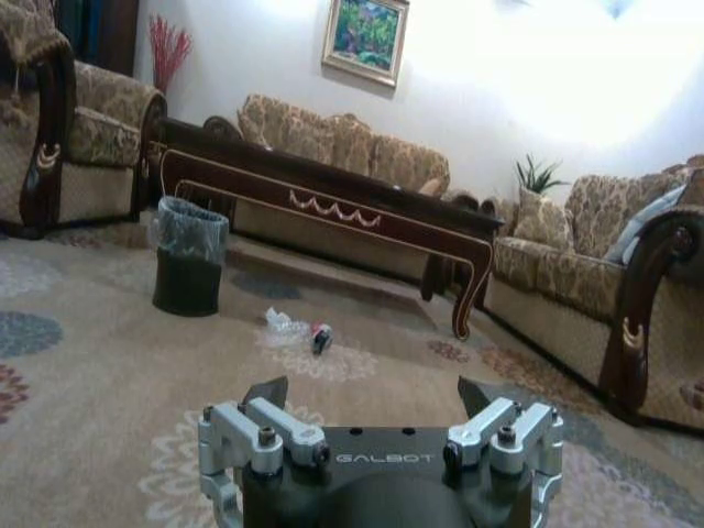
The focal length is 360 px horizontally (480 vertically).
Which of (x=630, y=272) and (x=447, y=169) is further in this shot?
(x=447, y=169)

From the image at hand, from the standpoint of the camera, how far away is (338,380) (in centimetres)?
109.7

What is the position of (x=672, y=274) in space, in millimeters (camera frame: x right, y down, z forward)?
(1160, 15, 1305)

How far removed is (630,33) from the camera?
3486mm

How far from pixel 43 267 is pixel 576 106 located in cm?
448.8

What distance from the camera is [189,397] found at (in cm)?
81.9

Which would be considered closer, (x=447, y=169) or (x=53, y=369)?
(x=53, y=369)

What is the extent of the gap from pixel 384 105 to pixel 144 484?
3467 millimetres

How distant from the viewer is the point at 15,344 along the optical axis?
0.818 meters

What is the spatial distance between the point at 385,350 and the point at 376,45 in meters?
2.875

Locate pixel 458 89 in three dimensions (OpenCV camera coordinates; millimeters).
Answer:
(1039, -1399, 3675)

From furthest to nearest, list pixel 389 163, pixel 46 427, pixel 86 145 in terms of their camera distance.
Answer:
1. pixel 389 163
2. pixel 86 145
3. pixel 46 427

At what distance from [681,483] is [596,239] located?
1561 millimetres

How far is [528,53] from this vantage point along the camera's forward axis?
12.120 feet

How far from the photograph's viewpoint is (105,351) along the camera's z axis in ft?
2.923

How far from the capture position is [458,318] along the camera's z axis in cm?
184.3

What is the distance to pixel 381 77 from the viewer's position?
359.2 cm

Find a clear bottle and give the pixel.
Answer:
[289,326]
